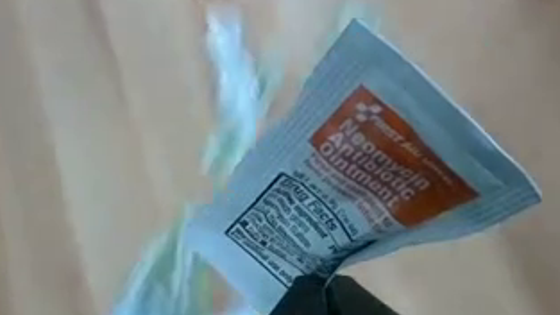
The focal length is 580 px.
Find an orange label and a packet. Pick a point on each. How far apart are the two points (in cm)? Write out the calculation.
Orange label: pixel (365, 140), depth ≈ 9.1 cm
Packet: pixel (378, 176), depth ≈ 9.3 cm
Offset across the image ≈ 0.6 cm
Depth offset = 9.3 - 9.1 = 0.2 cm
Straight-line distance = sqrt(offset across the image^2 + depth offset^2) = sqrt(0.6^2 + 0.2^2) = 0.6 cm
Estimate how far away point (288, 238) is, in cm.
10.3
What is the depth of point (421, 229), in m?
0.097
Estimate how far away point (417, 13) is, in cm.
24.4
